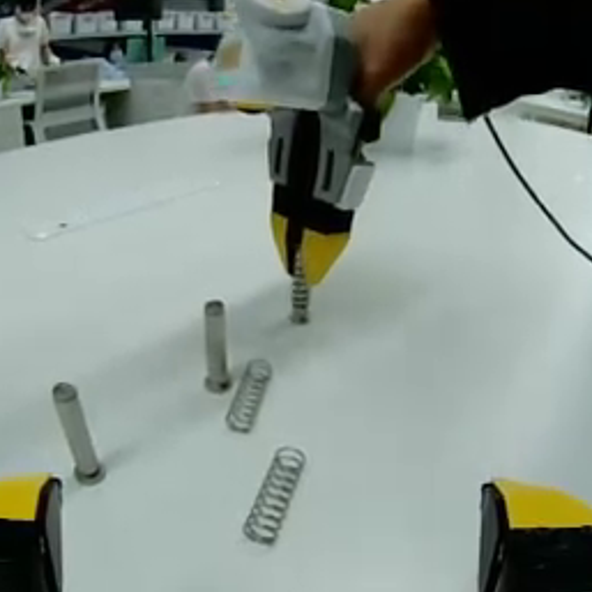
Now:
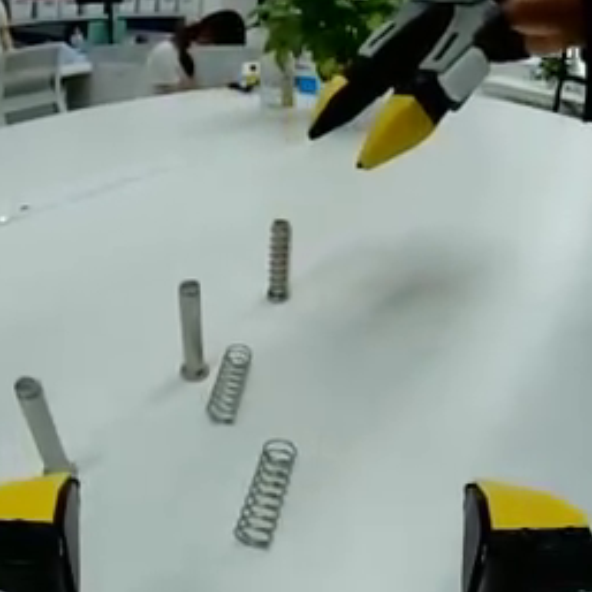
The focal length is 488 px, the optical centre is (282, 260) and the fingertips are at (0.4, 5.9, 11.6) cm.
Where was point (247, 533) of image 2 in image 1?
[254, 530]
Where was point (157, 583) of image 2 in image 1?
[170, 575]
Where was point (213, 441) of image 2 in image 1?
[230, 447]
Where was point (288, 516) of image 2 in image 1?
[294, 517]
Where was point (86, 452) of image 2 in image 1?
[114, 454]
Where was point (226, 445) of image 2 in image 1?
[242, 452]
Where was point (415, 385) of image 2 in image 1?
[427, 403]
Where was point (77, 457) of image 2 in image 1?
[105, 458]
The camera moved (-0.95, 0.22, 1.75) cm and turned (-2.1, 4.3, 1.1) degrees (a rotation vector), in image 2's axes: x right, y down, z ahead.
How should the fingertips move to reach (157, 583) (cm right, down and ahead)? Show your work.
Same point in image 1: (170, 575)
Lens distortion: too large to triangulate
Depth by eye ~ 15.3 cm
Right of the camera ~ -4.8 cm
Down from the camera ~ 12.4 cm
Offset = (right, down, depth) - fingertips = (-4.8, 12.4, 15.3) - (0.4, 5.9, 11.6) = (-5.2, 6.5, 3.7) cm
Would closing now pinch that exact spot? no
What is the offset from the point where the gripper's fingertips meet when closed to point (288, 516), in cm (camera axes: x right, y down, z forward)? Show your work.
Same point in image 1: (294, 517)
Lens distortion: too large to triangulate
Depth by eye ~ 18.7 cm
Right of the camera ~ 0.2 cm
Down from the camera ~ 10.9 cm
Offset = (right, down, depth) - fingertips = (0.2, 10.9, 18.7) - (0.4, 5.9, 11.6) = (-0.2, 5.0, 7.1) cm
Would closing now pinch that exact spot? no
